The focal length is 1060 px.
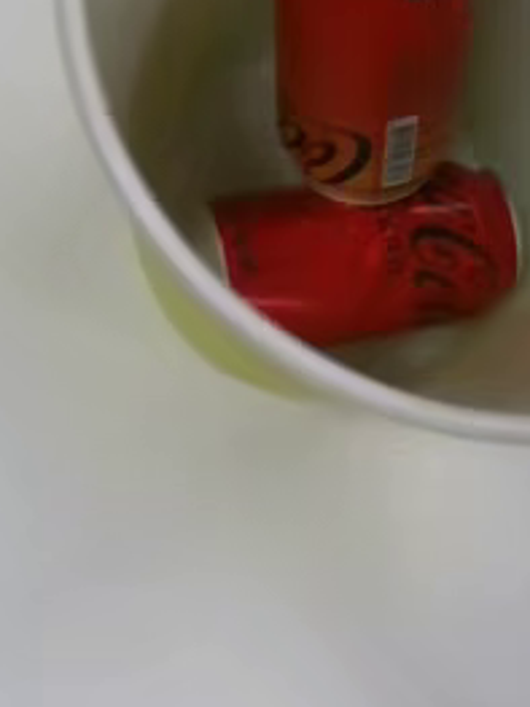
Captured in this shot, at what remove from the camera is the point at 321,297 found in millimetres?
382

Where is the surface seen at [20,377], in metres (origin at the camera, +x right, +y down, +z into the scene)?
(-0.100, 0.010, 0.428)

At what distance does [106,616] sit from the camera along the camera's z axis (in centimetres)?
42.0

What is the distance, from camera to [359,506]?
0.44m

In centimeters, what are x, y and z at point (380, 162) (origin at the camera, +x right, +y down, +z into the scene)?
(3.9, -6.6, 36.8)

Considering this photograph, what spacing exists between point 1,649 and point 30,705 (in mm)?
24

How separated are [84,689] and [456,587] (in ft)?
0.51

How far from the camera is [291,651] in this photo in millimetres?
430

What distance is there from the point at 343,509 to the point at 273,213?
13.0 centimetres

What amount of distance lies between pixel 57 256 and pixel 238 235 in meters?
0.09

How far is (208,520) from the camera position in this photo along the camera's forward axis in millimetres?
432

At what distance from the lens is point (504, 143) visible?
0.43 meters

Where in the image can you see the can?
(383, 20)

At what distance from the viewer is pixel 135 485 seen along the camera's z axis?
1.410 feet

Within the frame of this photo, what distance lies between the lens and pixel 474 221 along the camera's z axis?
38.9 cm
